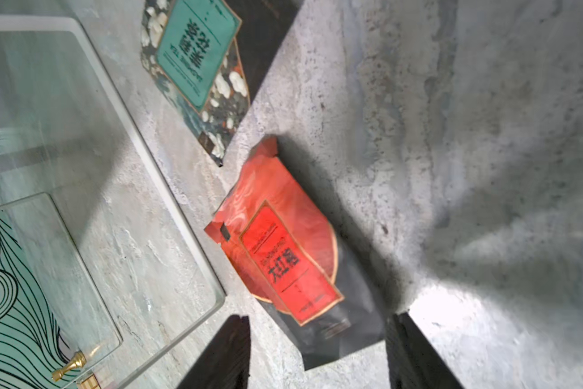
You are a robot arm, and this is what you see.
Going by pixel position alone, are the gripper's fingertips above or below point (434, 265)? below
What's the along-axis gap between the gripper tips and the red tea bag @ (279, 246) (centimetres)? 3.5 centimetres
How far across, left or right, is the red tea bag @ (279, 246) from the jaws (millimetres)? 15 millimetres to the left
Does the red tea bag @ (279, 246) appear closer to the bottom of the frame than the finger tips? no
